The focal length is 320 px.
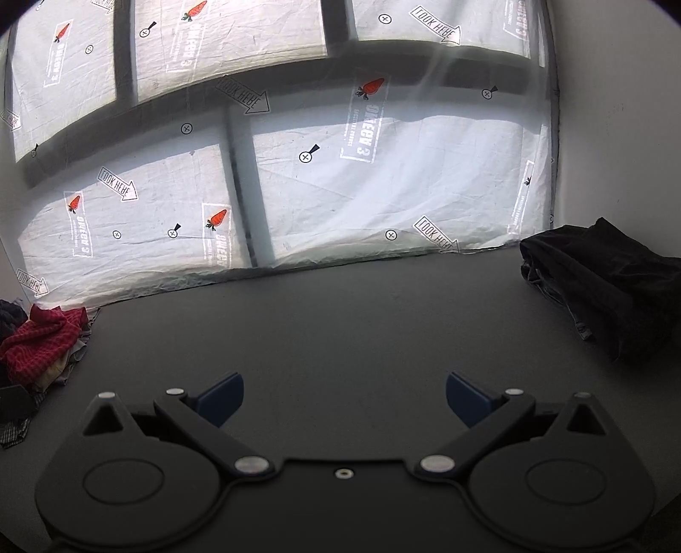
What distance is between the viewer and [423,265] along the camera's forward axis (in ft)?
2.551

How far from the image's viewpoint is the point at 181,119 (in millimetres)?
588

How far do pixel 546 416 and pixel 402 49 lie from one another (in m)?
0.771

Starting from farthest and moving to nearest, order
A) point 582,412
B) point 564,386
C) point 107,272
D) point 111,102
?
point 107,272
point 111,102
point 564,386
point 582,412

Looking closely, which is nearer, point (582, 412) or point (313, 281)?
point (582, 412)

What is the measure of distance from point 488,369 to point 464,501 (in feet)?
1.521

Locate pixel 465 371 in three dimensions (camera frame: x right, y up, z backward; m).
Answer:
(0.181, -0.118, -0.458)

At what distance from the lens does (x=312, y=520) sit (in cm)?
4.2

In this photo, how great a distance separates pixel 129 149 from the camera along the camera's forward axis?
0.597 meters

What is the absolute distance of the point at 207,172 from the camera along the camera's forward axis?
669 mm

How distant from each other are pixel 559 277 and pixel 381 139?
489 millimetres

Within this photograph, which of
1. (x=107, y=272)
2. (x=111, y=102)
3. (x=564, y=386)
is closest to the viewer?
(x=564, y=386)

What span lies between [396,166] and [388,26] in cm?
36.1

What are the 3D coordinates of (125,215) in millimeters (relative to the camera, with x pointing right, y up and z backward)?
(-606, 218, -693)

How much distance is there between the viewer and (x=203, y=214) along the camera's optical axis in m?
0.728

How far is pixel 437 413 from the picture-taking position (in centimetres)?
39.8

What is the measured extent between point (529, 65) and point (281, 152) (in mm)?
688

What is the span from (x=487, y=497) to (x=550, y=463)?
18 millimetres

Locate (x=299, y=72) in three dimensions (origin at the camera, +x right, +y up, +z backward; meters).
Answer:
(-0.109, 0.494, -0.574)

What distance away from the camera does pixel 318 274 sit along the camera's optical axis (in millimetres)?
788

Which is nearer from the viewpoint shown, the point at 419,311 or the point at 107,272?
the point at 419,311

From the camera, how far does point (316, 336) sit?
57.4cm
